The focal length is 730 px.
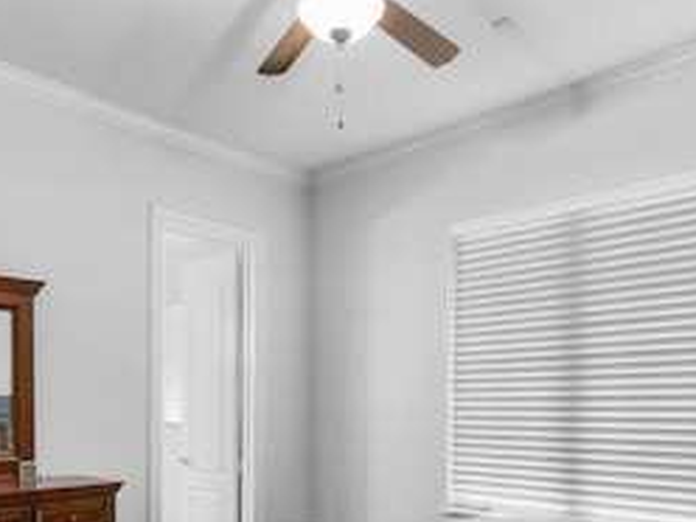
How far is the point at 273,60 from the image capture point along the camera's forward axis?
2.68 m

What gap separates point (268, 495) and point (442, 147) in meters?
2.43

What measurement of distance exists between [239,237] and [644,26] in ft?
8.38

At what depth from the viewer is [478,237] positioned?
427cm

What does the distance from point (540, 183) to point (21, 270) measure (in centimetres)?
270

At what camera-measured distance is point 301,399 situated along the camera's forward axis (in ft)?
16.2

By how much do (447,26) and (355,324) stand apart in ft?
6.99

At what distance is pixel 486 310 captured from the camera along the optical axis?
418 cm

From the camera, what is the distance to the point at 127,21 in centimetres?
313

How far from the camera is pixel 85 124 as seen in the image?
12.9 ft

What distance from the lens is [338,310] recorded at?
4.90m

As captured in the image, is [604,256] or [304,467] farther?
[304,467]

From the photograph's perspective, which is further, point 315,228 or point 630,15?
point 315,228

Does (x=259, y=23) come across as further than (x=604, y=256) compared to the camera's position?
No

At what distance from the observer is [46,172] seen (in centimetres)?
374

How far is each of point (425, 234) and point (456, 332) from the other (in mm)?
626

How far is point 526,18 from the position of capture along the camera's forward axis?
3.18 metres

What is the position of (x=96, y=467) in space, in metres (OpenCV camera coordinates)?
(-1.33, 1.09, 3.73)

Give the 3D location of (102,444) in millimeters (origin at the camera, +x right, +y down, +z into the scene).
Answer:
(-1309, 985, 3774)

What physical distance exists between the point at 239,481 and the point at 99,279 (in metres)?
1.64

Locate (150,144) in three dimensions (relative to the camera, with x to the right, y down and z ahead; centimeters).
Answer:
(-114, -65, 423)

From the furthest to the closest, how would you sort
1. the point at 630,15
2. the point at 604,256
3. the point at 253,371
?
the point at 253,371 → the point at 604,256 → the point at 630,15

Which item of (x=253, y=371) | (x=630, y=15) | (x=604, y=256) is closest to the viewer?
(x=630, y=15)
